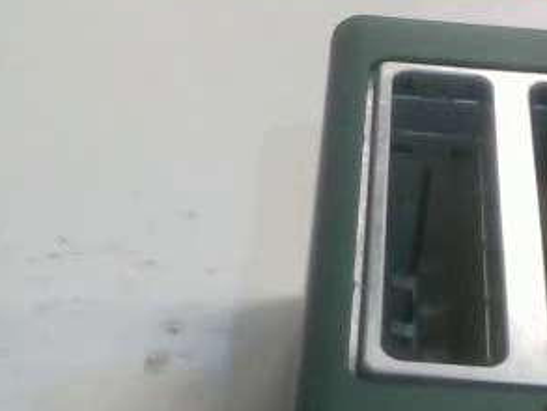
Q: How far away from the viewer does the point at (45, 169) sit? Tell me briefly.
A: 60.6 cm from the camera.
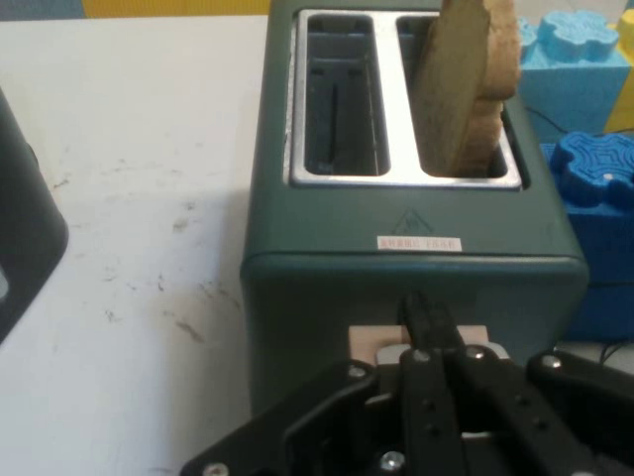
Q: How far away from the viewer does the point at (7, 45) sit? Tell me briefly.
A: 61.1 cm from the camera.
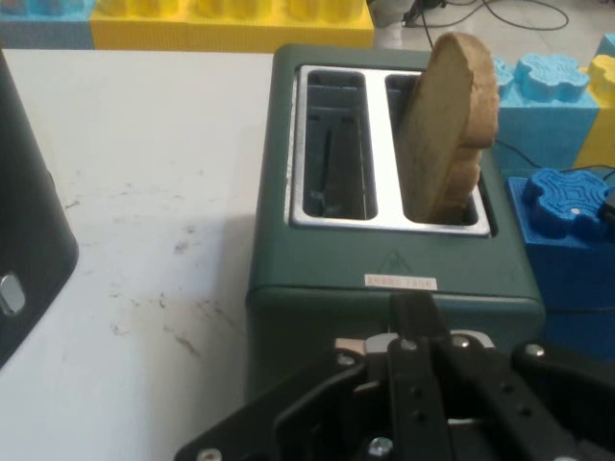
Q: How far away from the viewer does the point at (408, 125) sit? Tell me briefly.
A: 36.3 cm from the camera.
